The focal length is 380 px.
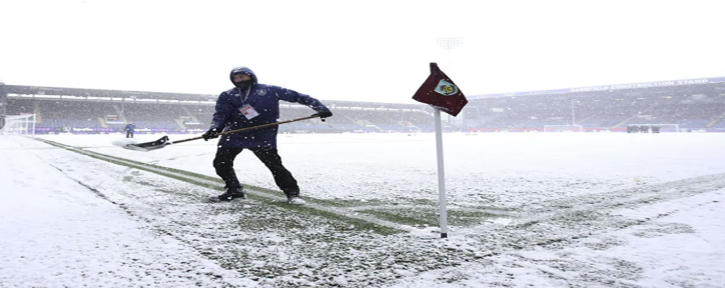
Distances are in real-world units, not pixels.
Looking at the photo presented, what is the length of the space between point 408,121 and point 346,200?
59.3 m

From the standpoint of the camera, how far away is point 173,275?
5.38 feet

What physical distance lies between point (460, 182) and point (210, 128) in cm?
307

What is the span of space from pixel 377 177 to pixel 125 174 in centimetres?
378

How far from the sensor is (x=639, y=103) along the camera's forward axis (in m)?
51.6

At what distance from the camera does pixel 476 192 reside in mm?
4027

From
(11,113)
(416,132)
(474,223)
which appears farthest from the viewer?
(416,132)

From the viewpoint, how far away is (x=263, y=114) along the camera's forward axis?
347 centimetres

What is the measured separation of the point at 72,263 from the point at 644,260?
2.73 metres

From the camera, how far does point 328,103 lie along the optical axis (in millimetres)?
54344

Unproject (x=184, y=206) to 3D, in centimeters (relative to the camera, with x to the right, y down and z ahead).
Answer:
(-154, 54, 325)

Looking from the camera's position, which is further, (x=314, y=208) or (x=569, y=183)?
(x=569, y=183)

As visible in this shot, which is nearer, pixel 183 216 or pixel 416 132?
pixel 183 216

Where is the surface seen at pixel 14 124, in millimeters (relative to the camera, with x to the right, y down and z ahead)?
(-34390, -1924, 37188)

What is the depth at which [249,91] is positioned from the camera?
137 inches

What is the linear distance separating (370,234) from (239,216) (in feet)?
3.68

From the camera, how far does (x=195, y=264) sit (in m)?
1.78

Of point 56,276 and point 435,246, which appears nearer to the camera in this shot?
point 56,276

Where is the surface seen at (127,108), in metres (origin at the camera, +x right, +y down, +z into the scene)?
(-29.23, -4.48, 46.81)

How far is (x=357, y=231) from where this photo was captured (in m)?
2.41

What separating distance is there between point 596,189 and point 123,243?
174 inches

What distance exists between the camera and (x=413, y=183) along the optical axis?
189 inches

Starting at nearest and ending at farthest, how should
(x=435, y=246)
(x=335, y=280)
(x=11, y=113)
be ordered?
(x=335, y=280) < (x=435, y=246) < (x=11, y=113)
